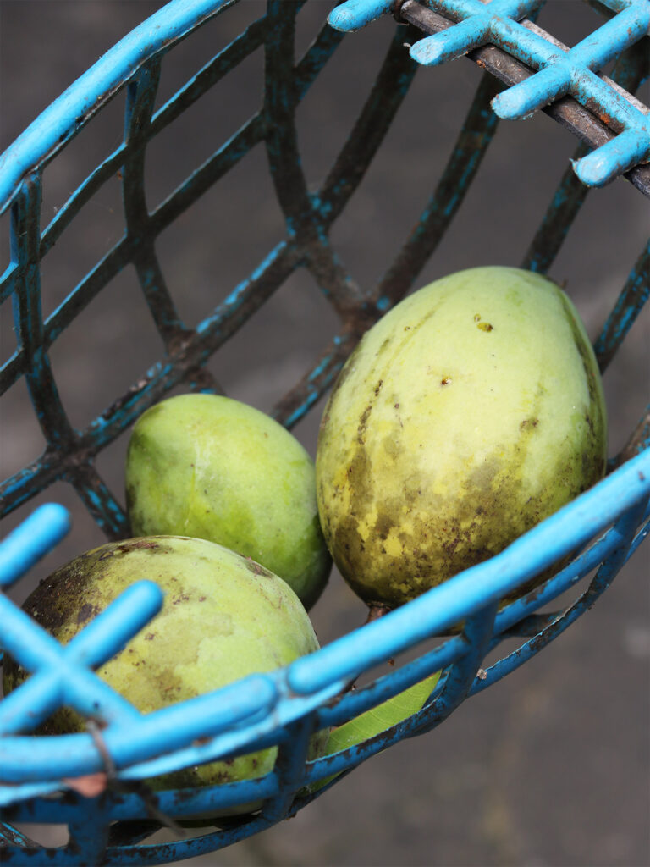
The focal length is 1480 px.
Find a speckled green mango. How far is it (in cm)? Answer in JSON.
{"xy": [457, 431], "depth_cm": 41.0}
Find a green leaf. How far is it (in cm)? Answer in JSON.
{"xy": [377, 720], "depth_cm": 40.8}
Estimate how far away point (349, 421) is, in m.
0.431
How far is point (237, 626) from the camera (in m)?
0.377
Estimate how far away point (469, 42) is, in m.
0.407
